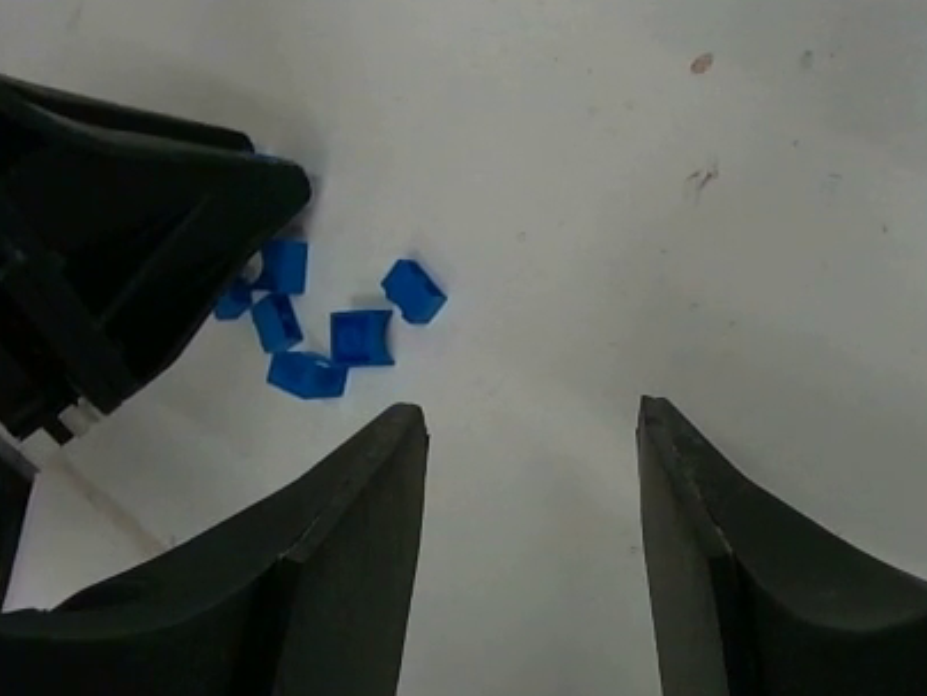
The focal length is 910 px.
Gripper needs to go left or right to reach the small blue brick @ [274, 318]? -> left
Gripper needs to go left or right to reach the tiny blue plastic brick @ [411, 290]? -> left
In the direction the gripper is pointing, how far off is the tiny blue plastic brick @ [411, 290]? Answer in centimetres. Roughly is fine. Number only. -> 8
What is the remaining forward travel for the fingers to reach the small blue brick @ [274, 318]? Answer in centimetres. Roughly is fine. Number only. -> 9
